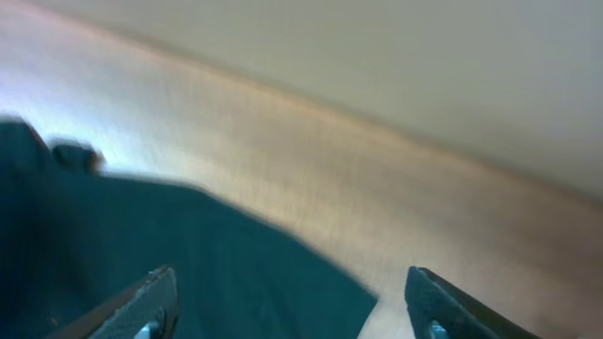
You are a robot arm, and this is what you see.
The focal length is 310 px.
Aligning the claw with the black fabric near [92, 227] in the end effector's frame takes 219 mm left and 118 mm down.
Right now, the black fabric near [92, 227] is 314 mm from the gripper tips.
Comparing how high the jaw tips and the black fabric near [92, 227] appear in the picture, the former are lower.
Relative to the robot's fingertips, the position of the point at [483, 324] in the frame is lower.
